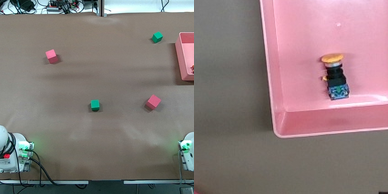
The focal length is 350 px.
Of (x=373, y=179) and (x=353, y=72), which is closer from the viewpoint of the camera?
(x=353, y=72)

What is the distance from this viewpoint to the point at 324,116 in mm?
625

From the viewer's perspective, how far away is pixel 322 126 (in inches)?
23.06

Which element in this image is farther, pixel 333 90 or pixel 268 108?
pixel 268 108

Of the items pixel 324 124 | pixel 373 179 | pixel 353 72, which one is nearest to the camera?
pixel 324 124

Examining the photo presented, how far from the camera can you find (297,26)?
24.23 inches

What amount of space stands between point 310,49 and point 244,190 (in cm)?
30.6

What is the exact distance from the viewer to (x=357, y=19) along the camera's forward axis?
0.607 meters

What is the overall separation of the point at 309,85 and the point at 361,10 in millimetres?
163

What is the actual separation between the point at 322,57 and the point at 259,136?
0.192m

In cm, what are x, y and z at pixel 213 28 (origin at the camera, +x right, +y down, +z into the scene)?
(-13.8, -12.2, 62.2)

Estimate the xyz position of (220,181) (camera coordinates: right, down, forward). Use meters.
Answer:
(-0.138, 0.164, 0.702)

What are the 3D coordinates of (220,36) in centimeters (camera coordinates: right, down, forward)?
(-12.5, -10.9, 62.5)

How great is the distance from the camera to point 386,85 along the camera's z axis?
637 millimetres

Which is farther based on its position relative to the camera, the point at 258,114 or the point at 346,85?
the point at 258,114

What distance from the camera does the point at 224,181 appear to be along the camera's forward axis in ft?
2.302

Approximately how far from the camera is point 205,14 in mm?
616

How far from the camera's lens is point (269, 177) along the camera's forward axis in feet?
2.281

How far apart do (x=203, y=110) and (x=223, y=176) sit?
0.447 feet

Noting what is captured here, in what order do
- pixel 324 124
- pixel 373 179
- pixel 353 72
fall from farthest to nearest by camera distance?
1. pixel 373 179
2. pixel 353 72
3. pixel 324 124

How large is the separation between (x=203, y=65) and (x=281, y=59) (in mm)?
141

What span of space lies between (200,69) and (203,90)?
0.130 feet

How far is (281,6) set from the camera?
607 millimetres
